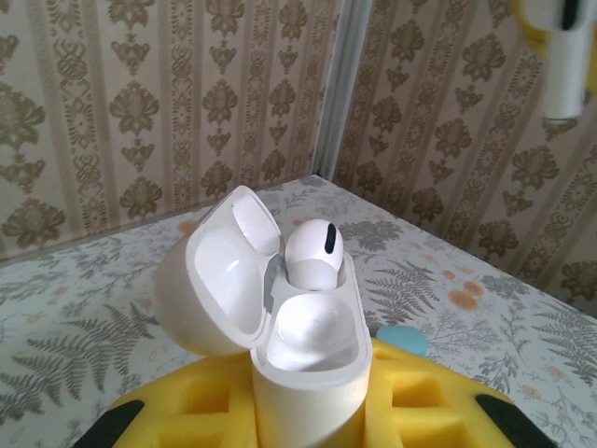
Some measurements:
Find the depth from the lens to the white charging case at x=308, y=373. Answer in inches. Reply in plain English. In this image, the depth of the white charging case at x=308, y=373 is roughly 2.2 inches.
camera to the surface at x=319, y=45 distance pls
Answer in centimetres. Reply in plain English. In camera coordinates, the surface at x=319, y=45 has a depth of 69.1 centimetres.
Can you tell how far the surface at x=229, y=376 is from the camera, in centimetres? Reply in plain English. Measured from the camera, the surface at x=229, y=376 is 6.7 centimetres away.
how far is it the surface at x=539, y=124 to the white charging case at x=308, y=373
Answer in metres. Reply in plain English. In the real scene, the surface at x=539, y=124 and the white charging case at x=308, y=373 are separated by 0.644 metres, point to point.
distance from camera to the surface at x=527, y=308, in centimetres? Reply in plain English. The z-distance from the camera to the surface at x=527, y=308 is 51.7 centimetres.
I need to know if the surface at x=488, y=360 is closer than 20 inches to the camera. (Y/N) Y
